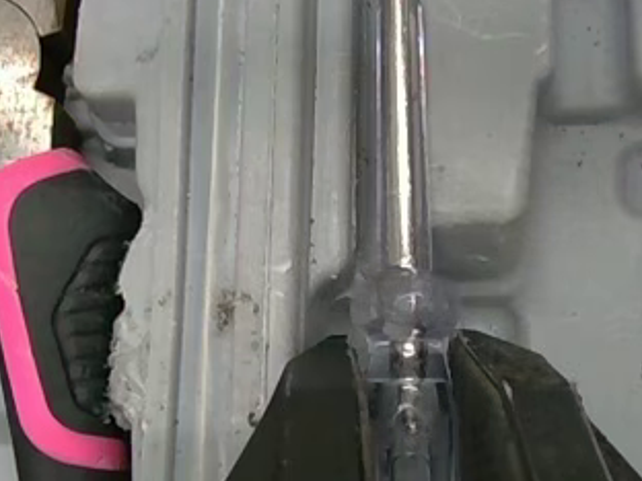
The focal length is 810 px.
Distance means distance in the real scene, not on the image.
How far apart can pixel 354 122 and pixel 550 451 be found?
0.06 meters

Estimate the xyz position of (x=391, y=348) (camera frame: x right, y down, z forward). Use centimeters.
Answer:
(0.9, 1.3, 10.0)

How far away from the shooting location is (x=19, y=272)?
0.348ft

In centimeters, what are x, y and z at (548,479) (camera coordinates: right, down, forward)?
(1.9, 2.0, 6.8)

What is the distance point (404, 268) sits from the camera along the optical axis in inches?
4.04

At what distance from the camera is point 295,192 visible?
10.6 cm

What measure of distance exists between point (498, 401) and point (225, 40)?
6.3 cm

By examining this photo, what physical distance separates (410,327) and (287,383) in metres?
0.02

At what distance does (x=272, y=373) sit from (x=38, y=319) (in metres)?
0.03

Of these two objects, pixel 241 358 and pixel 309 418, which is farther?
pixel 241 358

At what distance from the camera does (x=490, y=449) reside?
0.260 ft

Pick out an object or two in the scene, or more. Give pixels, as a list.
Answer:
- clear-handled screwdriver [394, 95]

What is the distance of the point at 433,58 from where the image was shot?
111 mm

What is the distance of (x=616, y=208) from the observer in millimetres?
110

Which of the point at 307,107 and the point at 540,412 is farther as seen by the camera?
the point at 307,107

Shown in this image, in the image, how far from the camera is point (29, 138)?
0.376 ft

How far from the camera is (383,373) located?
0.324 feet
